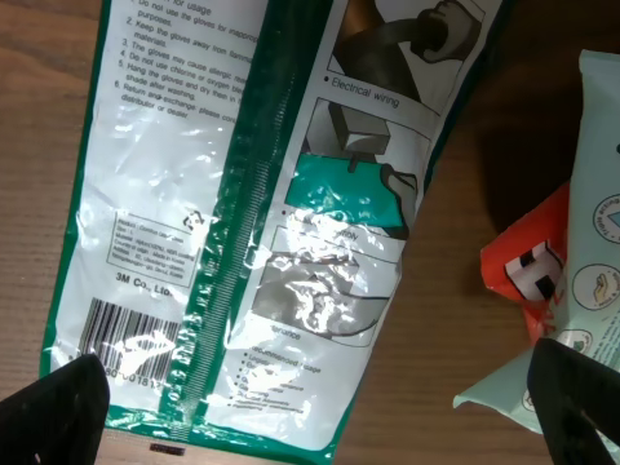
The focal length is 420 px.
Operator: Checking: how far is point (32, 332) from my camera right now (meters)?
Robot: 0.182 meters
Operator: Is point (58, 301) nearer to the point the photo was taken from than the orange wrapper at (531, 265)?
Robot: No
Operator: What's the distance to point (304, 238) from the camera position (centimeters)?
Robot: 15.6 centimeters
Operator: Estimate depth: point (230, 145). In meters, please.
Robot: 0.150 meters
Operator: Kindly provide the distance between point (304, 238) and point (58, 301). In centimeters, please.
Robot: 10.3 centimeters
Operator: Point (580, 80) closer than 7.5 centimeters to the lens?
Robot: No
